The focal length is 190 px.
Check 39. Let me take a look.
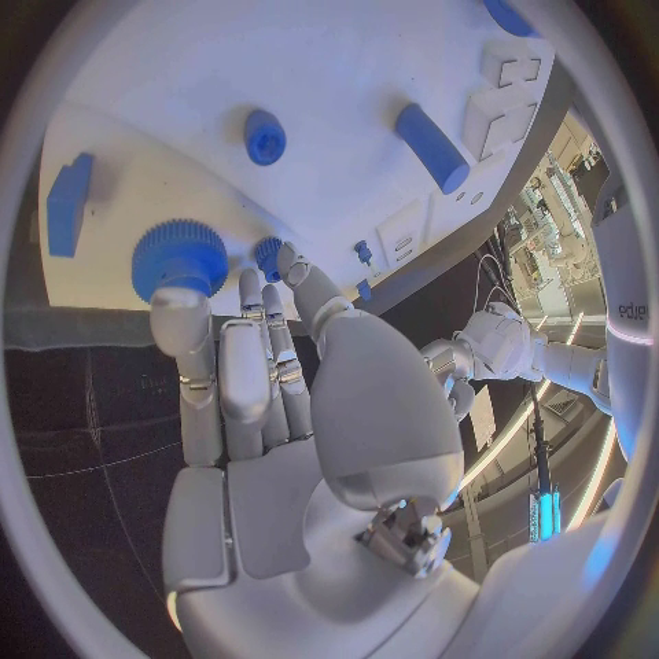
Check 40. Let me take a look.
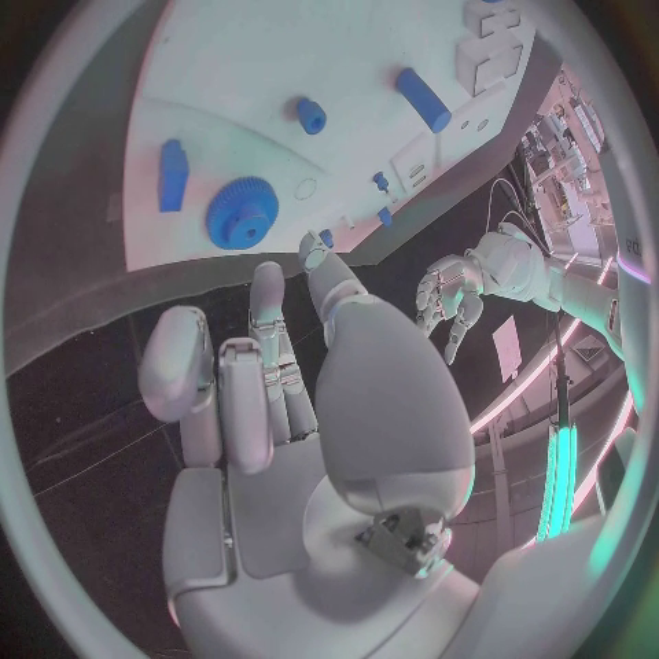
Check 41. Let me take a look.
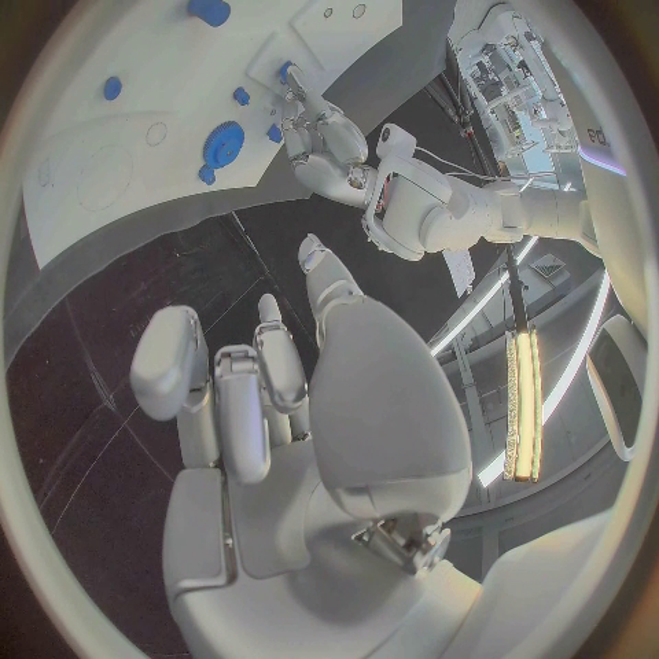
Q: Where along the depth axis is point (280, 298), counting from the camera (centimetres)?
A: 100.2cm
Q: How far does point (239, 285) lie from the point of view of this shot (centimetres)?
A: 86.0cm
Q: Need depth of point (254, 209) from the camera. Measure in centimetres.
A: 88.7cm
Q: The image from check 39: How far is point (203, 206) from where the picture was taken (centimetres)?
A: 7.6cm
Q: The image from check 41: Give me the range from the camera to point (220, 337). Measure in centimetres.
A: 72.0cm
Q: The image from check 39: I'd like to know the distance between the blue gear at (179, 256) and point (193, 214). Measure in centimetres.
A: 1.9cm
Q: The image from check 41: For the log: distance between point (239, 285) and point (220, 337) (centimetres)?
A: 24.8cm
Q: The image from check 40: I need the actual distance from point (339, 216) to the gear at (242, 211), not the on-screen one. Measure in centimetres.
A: 16.6cm
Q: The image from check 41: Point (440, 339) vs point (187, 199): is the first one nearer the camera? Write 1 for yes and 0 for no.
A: 0
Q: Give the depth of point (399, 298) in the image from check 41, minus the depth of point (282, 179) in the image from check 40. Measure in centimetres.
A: 93.9cm
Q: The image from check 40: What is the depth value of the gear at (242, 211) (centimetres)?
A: 11.5cm
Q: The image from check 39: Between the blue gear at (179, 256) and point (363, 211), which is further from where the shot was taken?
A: point (363, 211)
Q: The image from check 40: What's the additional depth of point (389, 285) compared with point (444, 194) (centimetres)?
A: 56.1cm
